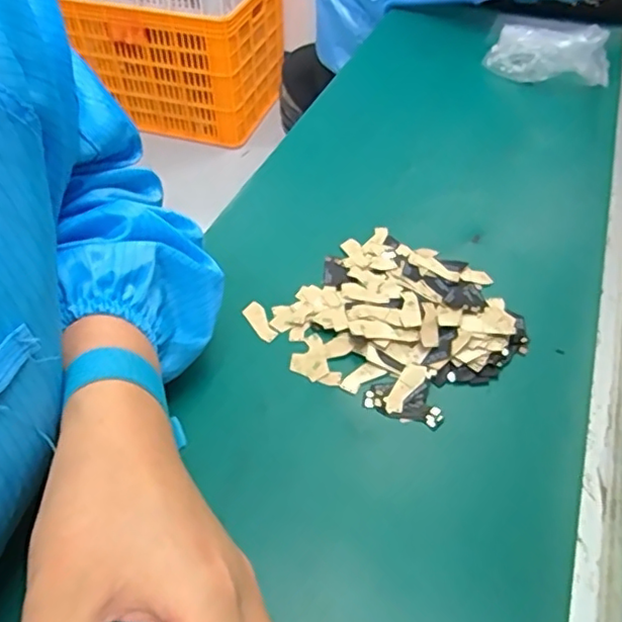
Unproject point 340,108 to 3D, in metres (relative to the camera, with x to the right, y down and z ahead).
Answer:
(0.035, -0.240, 0.702)

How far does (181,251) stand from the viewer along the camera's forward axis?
0.344 meters

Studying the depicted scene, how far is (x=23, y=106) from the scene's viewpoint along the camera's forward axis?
0.747 ft

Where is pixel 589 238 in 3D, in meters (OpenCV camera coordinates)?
(0.222, -0.058, 0.477)

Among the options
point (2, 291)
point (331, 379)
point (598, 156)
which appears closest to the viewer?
point (2, 291)

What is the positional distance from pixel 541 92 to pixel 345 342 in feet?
1.409

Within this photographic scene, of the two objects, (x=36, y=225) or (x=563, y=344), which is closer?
(x=36, y=225)

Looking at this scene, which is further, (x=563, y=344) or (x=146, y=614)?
(x=563, y=344)

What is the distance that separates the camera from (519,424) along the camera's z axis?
366mm

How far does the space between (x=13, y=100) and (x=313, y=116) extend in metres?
0.519

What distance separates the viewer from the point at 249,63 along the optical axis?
71.25 inches

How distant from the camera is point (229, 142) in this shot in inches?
71.65

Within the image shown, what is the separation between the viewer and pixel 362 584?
0.311 metres

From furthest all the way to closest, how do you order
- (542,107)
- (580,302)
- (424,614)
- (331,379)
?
(542,107) → (580,302) → (331,379) → (424,614)

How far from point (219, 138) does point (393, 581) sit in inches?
66.24

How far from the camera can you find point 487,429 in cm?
36.4

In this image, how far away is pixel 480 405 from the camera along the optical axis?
0.376 metres

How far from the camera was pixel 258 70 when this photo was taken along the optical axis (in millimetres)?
1871

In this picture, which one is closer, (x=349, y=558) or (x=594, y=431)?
(x=349, y=558)

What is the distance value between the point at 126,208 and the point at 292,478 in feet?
0.576

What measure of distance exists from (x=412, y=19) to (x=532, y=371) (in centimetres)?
57.2

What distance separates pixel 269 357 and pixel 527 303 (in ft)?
0.609

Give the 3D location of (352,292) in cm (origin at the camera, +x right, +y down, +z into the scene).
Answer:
(2.9, -1.3, 42.6)
